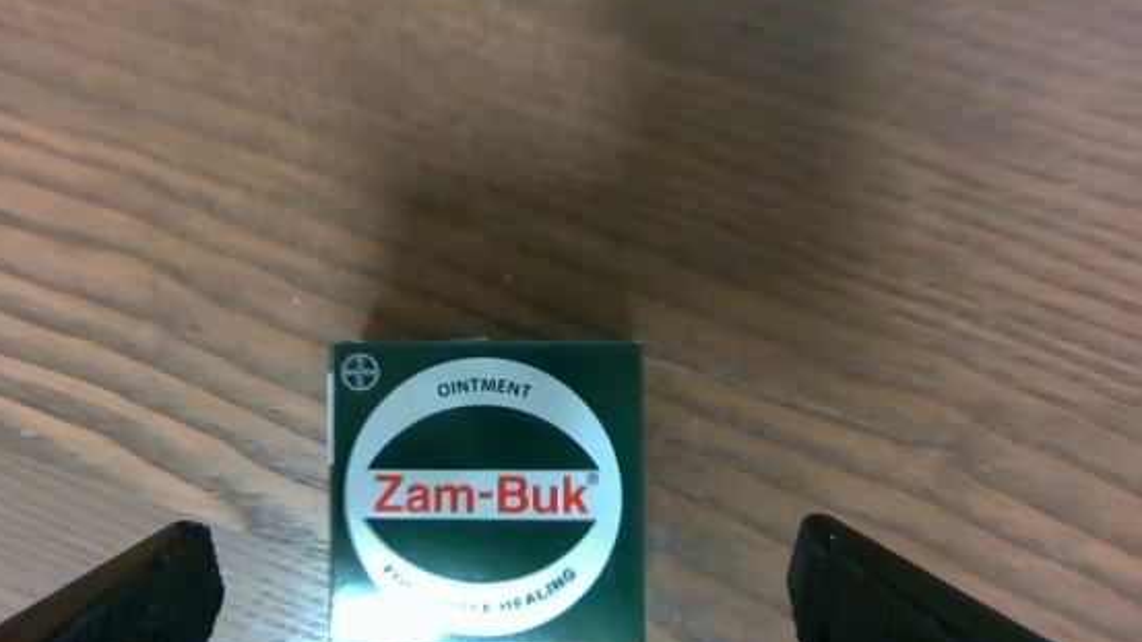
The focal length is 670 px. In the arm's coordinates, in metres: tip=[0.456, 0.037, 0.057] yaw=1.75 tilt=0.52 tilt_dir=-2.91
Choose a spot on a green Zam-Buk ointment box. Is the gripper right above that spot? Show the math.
Green Zam-Buk ointment box: at (488, 500)
Going straight down, the gripper lands at: (489, 500)
Gap right in the picture ≈ 0.000 m
Gap up in the picture ≈ 0.000 m
Picture right, in the arm's axes = (cos(yaw), sin(yaw)) = (cos(1.75), sin(1.75)) = (-0.178, 0.984)
Picture up, in the arm's axes = (-sin(yaw), cos(yaw)) = (-0.984, -0.178)
Move = gap right × picture right + gap up × picture up = 0.000 × (-0.178, 0.984) + 0.000 × (-0.984, -0.178) = (0.000, 0.000) m
New position = tip + move = (0.456, 0.037) + (0.000, 0.000) = (0.456, 0.037) m
Distance to move = √(0.000² + 0.000²) = 0.000 m
Lined up (within 0.02 m)? 0.000 < 0.02, so yes
